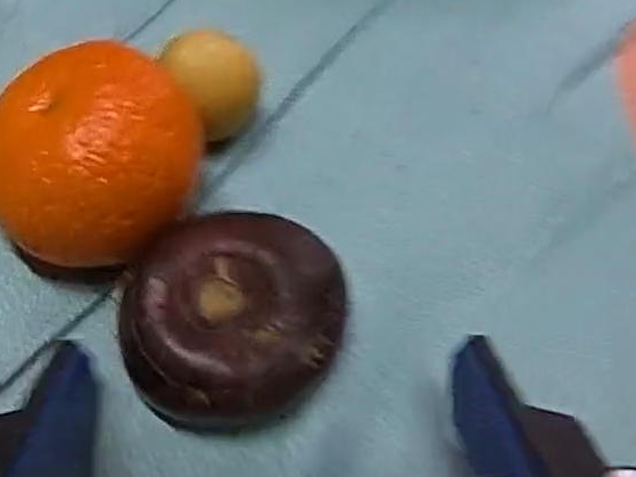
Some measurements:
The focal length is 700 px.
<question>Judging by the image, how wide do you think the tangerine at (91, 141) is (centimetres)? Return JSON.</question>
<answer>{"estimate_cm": 4.3}</answer>
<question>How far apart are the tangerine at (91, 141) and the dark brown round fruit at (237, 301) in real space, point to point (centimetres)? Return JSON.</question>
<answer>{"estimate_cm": 3.8}</answer>
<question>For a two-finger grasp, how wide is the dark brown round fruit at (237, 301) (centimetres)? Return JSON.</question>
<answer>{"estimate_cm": 4.0}</answer>
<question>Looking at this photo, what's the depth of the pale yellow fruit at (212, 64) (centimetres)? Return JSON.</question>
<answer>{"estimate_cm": 14.9}</answer>
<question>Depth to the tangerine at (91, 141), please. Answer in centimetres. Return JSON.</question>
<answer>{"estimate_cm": 12.0}</answer>
